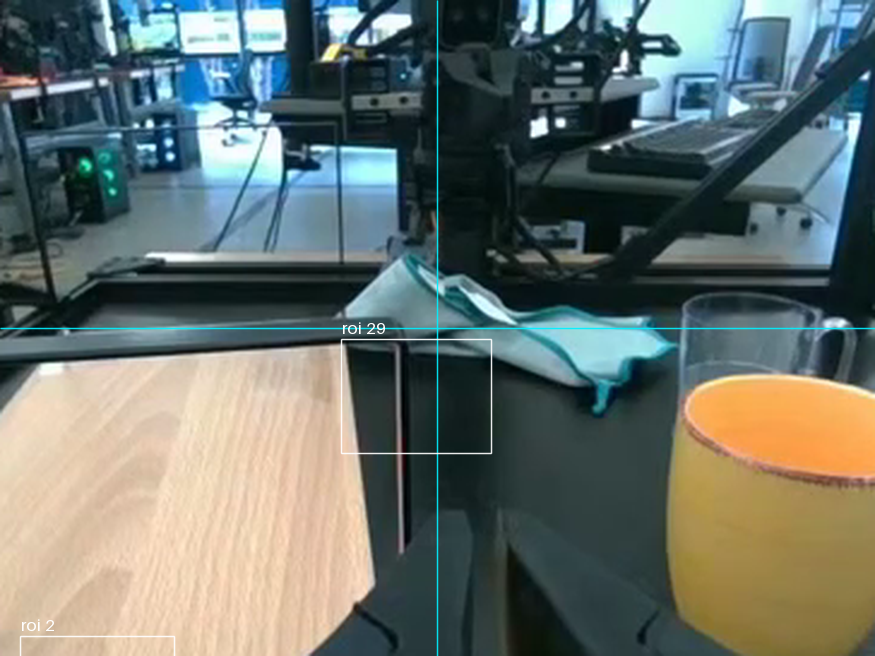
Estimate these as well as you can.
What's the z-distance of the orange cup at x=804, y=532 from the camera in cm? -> 24.9 cm
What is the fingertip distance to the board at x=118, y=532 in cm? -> 26.7 cm
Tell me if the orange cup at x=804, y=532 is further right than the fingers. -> Yep
